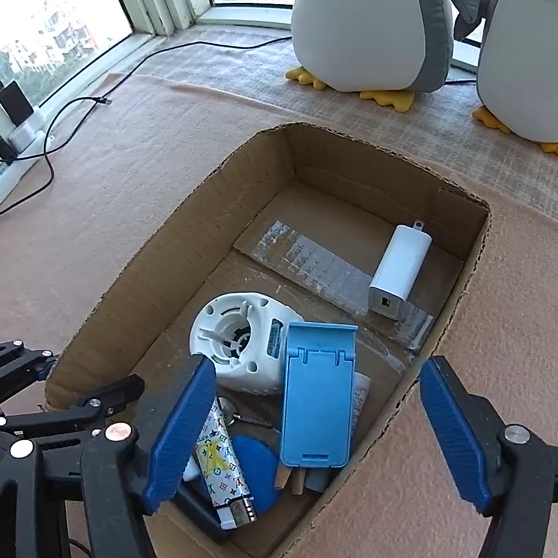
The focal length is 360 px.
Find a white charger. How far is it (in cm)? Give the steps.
Position in the image: (400, 279)
Opposite edges: (380, 260), (417, 276)
Size in pixels = √((417 − 380)² + (276 − 260)²) = 40 px
Physical size ≈ 2.3 cm
Distance from the camera = focal length × physical size / size in pixels = 360 × 2.3 / 40 = 20.7 cm
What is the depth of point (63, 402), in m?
0.181
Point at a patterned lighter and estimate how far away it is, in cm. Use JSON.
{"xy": [225, 468], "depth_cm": 16.7}
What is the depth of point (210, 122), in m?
0.363
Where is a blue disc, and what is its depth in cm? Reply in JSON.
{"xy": [263, 468], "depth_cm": 17.8}
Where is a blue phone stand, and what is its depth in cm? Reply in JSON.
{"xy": [318, 395], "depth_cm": 17.8}
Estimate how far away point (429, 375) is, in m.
0.103
